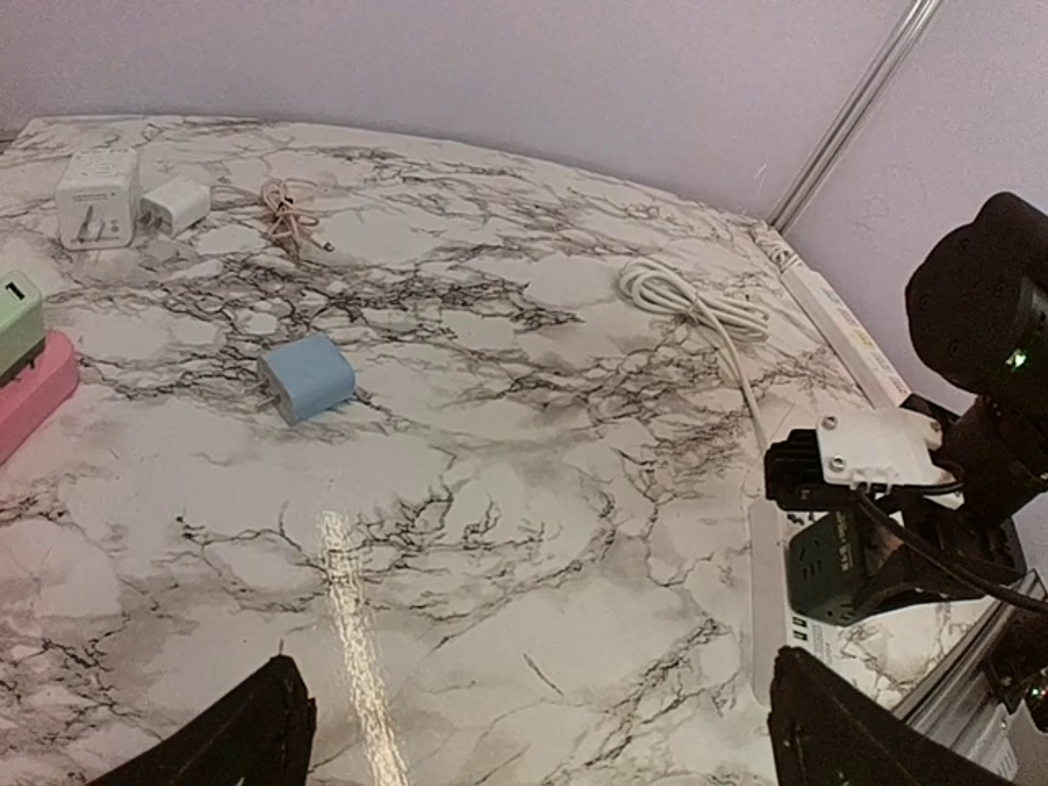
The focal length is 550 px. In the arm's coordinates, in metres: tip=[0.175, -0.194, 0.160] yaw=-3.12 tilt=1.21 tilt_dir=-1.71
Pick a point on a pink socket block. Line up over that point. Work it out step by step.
Pink socket block: at (49, 380)
Where the gripper would land: (400, 761)
Error right in the picture ~ -0.218 m
Error up in the picture ~ 0.131 m
Picture right, in the arm's axes = (cos(yaw), sin(yaw)) = (cos(-3.12), sin(-3.12)) = (-1.000, -0.022)
Picture up, in the arm's axes = (-sin(yaw), cos(yaw)) = (0.022, -1.000)
Move = error right * picture right + error up * picture up = -0.218 * (-1.000, -0.022) + 0.131 * (0.022, -1.000) = (0.221, -0.126) m
Goal = tip + move = (0.175, -0.194) + (0.221, -0.126) = (0.396, -0.320) m
Length of the move = sqrt(0.221**2 + (-0.126)**2) = 0.254 m
Lined up already (within 0.02 m)? 0.254 >= 0.02, so no
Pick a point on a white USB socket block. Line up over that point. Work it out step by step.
White USB socket block: at (95, 197)
Where the gripper would land: (400, 761)
Error right in the picture ~ -0.272 m
Error up in the picture ~ 0.268 m
Picture right, in the arm's axes = (cos(yaw), sin(yaw)) = (cos(-3.12), sin(-3.12)) = (-1.000, -0.022)
Picture up, in the arm's axes = (-sin(yaw), cos(yaw)) = (0.022, -1.000)
Move = error right * picture right + error up * picture up = -0.272 * (-1.000, -0.022) + 0.268 * (0.022, -1.000) = (0.278, -0.262) m
Goal = tip + move = (0.175, -0.194) + (0.278, -0.262) = (0.453, -0.456) m
Length of the move = sqrt(0.278**2 + (-0.262)**2) = 0.382 m
Lined up already (within 0.02 m)? 0.382 >= 0.02, so no
